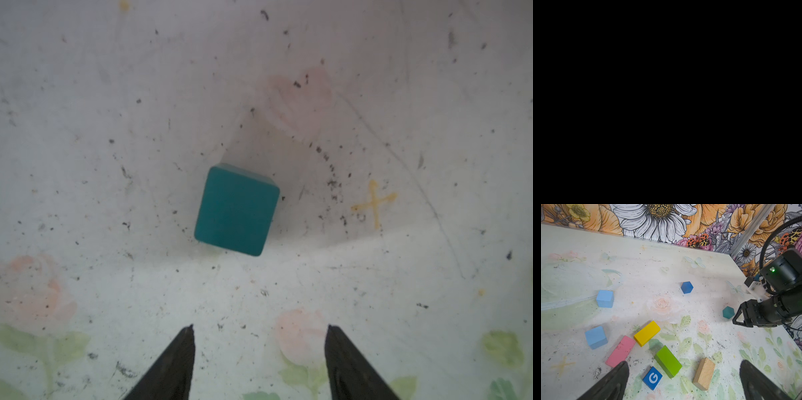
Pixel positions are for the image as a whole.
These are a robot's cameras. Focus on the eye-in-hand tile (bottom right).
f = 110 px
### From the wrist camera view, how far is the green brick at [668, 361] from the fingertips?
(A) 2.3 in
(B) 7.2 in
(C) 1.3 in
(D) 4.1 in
(B) 7.2 in

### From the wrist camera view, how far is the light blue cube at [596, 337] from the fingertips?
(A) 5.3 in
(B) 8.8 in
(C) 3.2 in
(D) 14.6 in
(B) 8.8 in

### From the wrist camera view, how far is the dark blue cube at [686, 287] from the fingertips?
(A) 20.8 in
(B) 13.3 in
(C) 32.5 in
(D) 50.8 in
(B) 13.3 in

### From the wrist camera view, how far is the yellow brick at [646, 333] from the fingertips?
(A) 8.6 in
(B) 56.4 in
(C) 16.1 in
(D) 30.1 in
(A) 8.6 in

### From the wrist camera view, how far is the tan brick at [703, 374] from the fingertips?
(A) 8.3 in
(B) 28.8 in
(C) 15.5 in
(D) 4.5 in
(A) 8.3 in

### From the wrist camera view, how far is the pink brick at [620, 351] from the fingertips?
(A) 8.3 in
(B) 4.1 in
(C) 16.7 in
(A) 8.3 in

